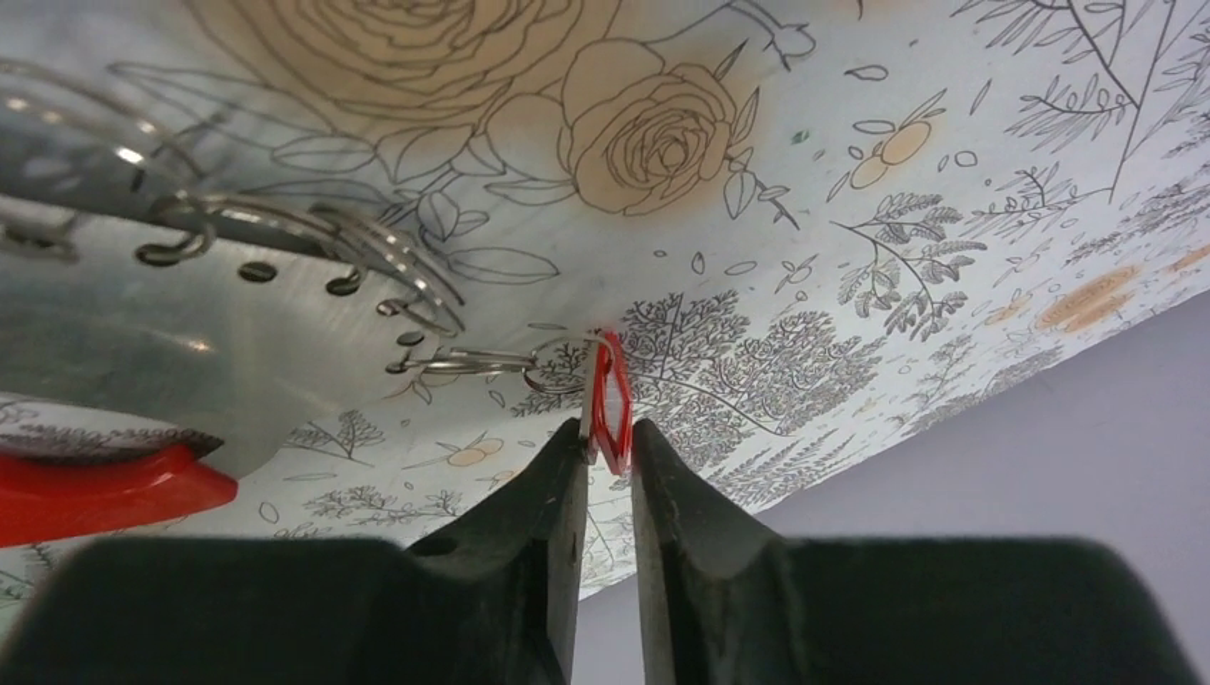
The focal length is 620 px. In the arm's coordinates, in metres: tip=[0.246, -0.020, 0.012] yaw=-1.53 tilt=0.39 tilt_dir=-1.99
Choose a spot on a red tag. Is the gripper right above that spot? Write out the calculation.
Red tag: at (611, 384)
Where the gripper would land: (607, 425)
Offset right in the image ≈ 0.003 m
Offset up in the image ≈ 0.009 m
Image right, in the arm's axes = (cos(yaw), sin(yaw)) = (cos(-1.53), sin(-1.53)) = (0.041, -0.999)
Image up, in the arm's axes = (-sin(yaw), cos(yaw)) = (0.999, 0.041)
Move = offset right × image right + offset up × image up = 0.003 × (0.041, -0.999) + 0.009 × (0.999, 0.041) = (0.009, -0.003) m
Goal = tip + move = (0.246, -0.020) + (0.009, -0.003) = (0.255, -0.023) m
Distance to move = √(0.009² + (-0.003)²) = 0.009 m
Lined up (within 0.02 m)? 0.009 < 0.02, so yes
